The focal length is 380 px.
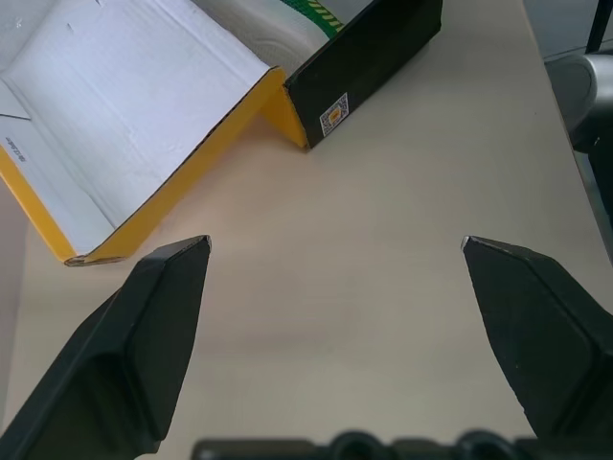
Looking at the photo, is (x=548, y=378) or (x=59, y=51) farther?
(x=59, y=51)

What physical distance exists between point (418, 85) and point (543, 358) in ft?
0.656

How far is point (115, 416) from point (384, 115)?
21.2cm

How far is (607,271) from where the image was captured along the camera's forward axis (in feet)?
0.619

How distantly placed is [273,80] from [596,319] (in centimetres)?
15.8

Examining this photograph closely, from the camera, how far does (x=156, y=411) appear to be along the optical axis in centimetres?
6.8

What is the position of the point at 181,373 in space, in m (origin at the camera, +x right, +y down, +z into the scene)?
(-0.027, 0.030, 0.080)

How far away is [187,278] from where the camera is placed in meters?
0.085

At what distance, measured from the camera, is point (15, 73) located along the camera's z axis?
27.6cm

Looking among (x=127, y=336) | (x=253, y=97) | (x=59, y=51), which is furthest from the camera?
(x=59, y=51)

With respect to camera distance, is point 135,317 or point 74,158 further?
point 74,158

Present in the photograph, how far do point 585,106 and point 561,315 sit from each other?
0.314 metres

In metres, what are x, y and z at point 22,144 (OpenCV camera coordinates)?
(-0.186, -0.058, 0.243)

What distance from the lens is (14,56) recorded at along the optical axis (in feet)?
0.920

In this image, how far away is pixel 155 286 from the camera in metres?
0.069

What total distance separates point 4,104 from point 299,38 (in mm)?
219

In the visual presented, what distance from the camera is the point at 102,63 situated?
0.239 m

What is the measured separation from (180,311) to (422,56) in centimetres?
22.6

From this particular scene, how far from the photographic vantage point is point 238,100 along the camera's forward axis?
18.0cm

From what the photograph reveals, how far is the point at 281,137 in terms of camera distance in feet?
0.772

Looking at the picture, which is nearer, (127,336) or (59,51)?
(127,336)

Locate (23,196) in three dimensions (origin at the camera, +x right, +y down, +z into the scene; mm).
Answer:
(-159, -20, 208)

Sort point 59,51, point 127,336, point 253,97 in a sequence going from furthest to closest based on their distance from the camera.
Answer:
point 59,51, point 253,97, point 127,336
